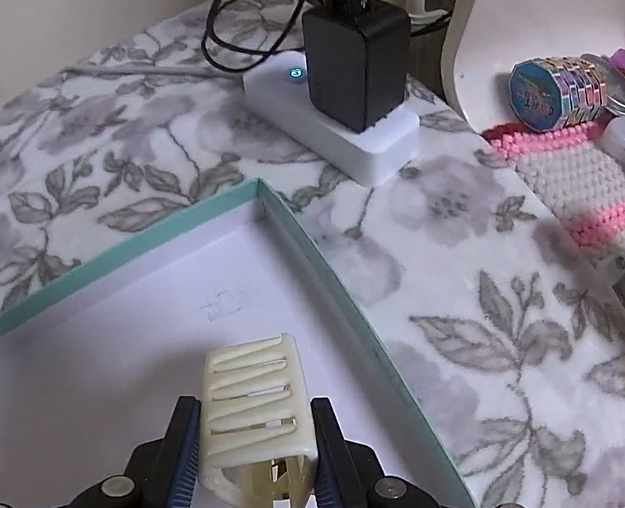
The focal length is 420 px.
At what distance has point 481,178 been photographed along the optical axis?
241 millimetres

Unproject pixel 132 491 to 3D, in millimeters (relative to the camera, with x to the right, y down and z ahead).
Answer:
(-34, 46, 65)

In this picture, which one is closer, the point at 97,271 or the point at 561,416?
the point at 561,416

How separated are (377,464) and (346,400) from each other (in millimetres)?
91

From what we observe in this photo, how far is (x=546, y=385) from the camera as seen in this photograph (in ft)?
0.57

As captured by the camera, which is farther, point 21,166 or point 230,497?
point 21,166

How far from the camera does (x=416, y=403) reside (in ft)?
0.48

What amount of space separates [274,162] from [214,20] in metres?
0.22

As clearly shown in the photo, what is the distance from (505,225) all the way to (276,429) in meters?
0.18

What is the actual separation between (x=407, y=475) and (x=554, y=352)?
9.8 cm

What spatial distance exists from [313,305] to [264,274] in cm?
3.0

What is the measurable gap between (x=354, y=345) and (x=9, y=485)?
7.65 inches

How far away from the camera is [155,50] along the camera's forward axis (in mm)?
348

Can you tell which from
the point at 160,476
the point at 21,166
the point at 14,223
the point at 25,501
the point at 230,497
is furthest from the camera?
the point at 21,166

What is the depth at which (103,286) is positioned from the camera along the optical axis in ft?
0.65

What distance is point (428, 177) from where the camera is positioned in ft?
0.79

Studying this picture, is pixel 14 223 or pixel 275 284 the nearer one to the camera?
pixel 275 284

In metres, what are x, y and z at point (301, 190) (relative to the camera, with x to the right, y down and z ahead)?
(-0.006, -0.037, 0.240)

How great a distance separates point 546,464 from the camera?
154mm

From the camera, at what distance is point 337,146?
234 mm

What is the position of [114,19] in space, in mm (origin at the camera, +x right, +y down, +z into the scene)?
(-208, -272, 378)

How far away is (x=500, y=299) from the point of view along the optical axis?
0.20 m

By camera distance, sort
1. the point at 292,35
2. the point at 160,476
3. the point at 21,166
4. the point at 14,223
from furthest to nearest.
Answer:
the point at 292,35 > the point at 21,166 > the point at 14,223 > the point at 160,476
